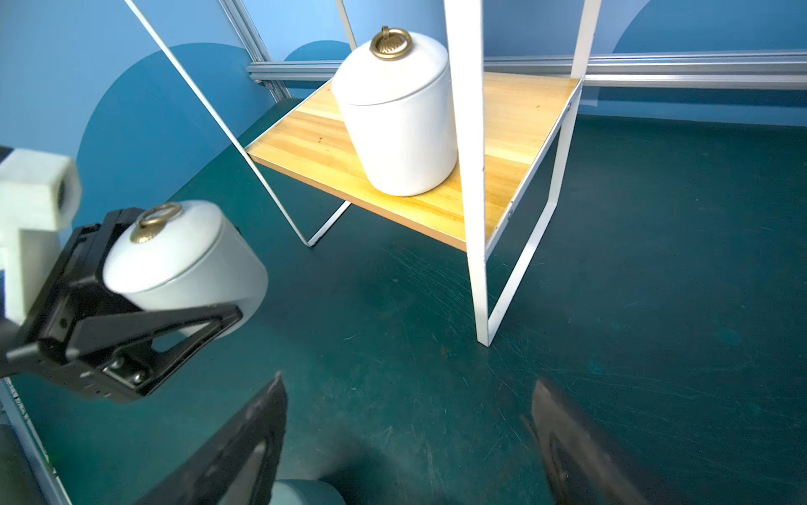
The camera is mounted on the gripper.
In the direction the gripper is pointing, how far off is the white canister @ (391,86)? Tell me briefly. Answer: Looking down the gripper's axis, the fingertips are behind the white canister @ (391,86) by 11.9 centimetres.
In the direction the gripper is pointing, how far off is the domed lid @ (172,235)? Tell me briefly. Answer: Looking down the gripper's axis, the fingertips are behind the domed lid @ (172,235) by 9.2 centimetres.
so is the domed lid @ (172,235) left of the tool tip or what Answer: Yes
